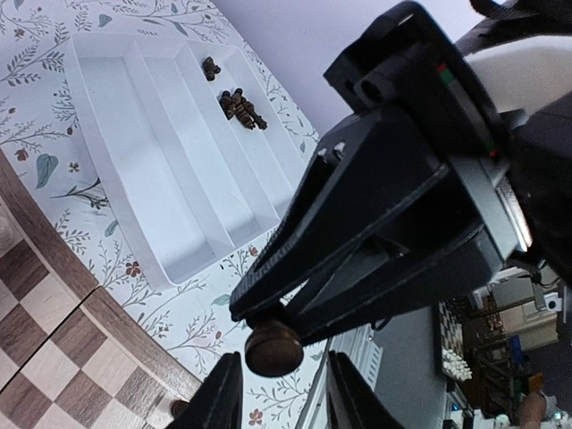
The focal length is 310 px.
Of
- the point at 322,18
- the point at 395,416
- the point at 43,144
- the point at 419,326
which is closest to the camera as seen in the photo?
the point at 43,144

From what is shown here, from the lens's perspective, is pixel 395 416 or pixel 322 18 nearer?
pixel 395 416

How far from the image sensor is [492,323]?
316.5 cm

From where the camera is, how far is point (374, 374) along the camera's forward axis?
41.6cm

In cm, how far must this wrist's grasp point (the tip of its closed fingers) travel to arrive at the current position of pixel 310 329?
1.8

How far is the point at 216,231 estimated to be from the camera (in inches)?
11.20

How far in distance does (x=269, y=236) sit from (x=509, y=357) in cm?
339.9

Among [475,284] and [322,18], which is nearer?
[475,284]

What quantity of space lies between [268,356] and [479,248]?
6.6cm

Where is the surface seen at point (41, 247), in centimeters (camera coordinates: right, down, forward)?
(-16.3, 2.4, 15.9)

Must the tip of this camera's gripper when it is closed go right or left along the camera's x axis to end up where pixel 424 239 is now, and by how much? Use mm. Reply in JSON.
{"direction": "right", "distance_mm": 40}

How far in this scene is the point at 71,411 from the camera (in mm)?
131

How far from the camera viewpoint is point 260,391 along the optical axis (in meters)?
0.27

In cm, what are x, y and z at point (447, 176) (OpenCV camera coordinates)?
(4.3, -0.9, 7.2)

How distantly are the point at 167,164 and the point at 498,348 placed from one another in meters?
3.72

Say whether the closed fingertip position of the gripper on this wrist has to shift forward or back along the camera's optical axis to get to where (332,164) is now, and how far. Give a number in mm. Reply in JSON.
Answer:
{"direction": "forward", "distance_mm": 18}

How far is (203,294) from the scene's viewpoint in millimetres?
272

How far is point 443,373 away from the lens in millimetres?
608

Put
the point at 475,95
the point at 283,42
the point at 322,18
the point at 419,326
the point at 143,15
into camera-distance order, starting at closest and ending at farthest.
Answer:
the point at 475,95 → the point at 143,15 → the point at 322,18 → the point at 283,42 → the point at 419,326

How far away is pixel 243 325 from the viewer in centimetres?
29.1

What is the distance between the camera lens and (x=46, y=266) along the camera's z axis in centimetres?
15.7

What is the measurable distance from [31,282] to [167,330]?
0.393 feet

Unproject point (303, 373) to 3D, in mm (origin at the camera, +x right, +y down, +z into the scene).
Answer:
(23, 189, 320)

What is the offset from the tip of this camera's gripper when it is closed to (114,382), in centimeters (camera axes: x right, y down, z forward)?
(-11.4, 6.4, 6.8)

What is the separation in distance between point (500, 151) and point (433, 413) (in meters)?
0.71

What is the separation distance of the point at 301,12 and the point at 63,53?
428 millimetres
